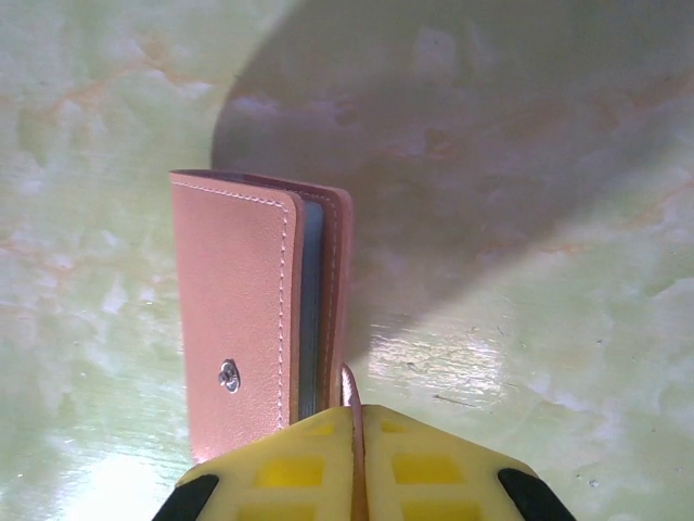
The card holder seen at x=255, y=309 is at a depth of 100 mm.
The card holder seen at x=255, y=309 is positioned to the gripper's left.
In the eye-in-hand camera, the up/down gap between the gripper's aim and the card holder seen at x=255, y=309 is 20 mm up.
